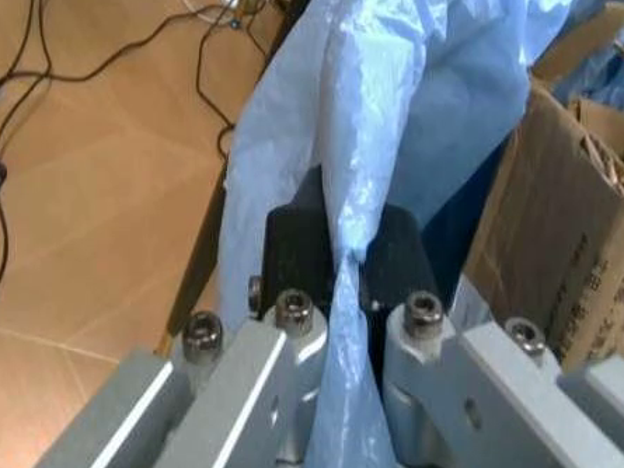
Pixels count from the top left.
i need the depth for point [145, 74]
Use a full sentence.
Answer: From where the picture was taken, point [145, 74] is about 105.4 centimeters away.
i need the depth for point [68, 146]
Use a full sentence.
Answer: From where the picture was taken, point [68, 146] is about 90.5 centimeters away.
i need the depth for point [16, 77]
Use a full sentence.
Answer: From where the picture was taken, point [16, 77] is about 91.8 centimeters away.
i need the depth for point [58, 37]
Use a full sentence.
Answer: From where the picture was taken, point [58, 37] is about 100.1 centimeters away.
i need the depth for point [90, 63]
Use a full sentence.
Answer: From where the picture was taken, point [90, 63] is about 100.5 centimeters away.
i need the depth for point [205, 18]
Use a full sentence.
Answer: From where the picture was taken, point [205, 18] is about 120.9 centimeters away.
